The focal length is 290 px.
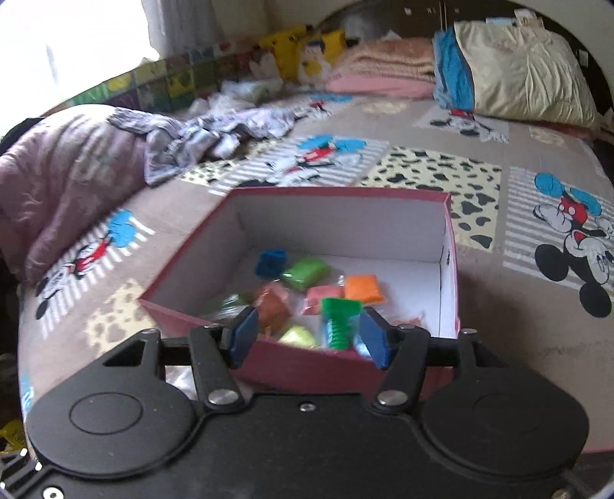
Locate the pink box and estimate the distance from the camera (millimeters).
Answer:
(345, 369), 167 millimeters

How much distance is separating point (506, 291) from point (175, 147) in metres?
0.880

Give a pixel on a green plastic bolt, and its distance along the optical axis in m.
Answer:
[340, 323], 0.252 m

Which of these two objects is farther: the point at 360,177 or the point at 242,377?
the point at 360,177

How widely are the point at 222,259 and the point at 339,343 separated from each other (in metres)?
0.197

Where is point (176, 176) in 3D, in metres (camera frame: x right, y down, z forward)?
(-0.370, -0.200, 0.727)

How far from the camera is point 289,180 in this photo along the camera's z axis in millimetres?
568

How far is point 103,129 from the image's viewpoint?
2.232 ft

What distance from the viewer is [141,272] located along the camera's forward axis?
43.1cm

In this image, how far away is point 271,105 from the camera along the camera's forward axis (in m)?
1.168

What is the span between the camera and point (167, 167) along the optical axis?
0.751 meters

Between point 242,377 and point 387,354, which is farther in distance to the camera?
point 242,377

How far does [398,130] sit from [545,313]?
1.981 feet

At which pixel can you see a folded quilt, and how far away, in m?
[69,180], 0.571 m

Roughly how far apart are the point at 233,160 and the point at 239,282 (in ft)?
1.533

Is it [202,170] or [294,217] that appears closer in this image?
[294,217]

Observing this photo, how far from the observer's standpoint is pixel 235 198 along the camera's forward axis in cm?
37.1

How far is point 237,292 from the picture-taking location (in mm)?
359

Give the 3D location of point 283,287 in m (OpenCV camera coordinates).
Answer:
(-0.029, 0.046, 0.332)

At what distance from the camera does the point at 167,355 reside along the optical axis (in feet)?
0.260
